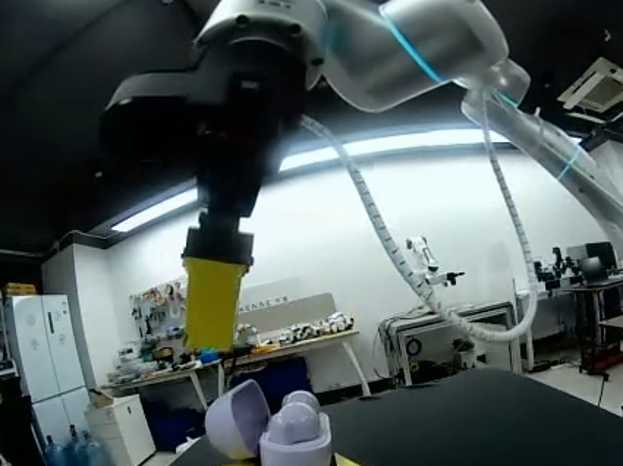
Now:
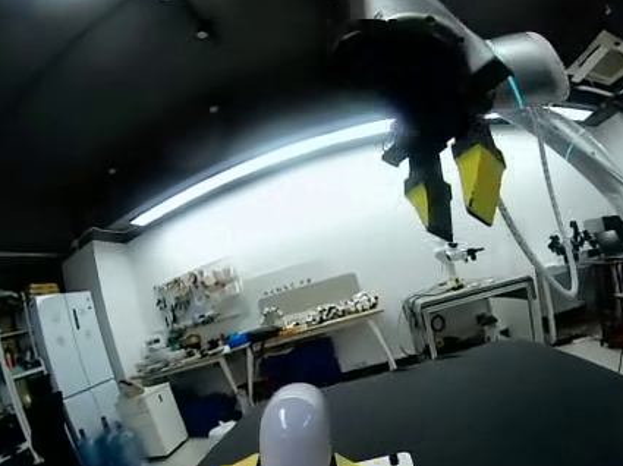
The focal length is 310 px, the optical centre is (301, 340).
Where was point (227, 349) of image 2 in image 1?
[199, 364]
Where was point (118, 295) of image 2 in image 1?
[94, 301]
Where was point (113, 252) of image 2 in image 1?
[92, 257]
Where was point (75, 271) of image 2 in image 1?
[54, 274]
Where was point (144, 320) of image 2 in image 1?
[118, 328]
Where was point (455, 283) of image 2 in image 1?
[433, 307]
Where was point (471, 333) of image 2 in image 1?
[447, 358]
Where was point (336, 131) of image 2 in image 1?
[322, 148]
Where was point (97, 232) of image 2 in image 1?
[78, 235]
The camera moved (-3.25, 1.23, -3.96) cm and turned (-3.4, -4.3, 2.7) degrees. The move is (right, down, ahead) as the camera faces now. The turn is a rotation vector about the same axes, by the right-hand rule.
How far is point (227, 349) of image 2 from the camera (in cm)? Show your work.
Same point in image 1: (199, 364)
Lens distortion: small
Without the rotation = (199, 364) rotated by (3.4, 4.3, -2.7) degrees = (225, 349)
Shift in x = 225 - 227 = -2 px, too small to triangulate
Depth ~ 285.4 cm
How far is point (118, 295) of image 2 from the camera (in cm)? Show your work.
Same point in image 1: (94, 301)
Lens distortion: too large to triangulate
Depth ~ 329.8 cm
